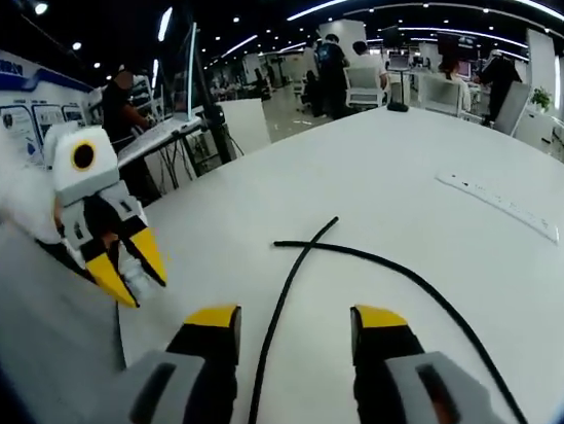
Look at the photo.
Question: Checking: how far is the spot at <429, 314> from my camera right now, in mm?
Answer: 158mm or so.

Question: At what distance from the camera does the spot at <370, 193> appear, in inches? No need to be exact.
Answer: The depth is 13in.

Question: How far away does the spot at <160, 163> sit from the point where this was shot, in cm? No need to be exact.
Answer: Looks like 156cm.

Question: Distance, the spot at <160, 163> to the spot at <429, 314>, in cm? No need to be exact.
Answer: About 188cm.

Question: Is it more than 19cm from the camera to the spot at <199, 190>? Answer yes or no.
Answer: Yes

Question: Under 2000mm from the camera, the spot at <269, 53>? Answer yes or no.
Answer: No

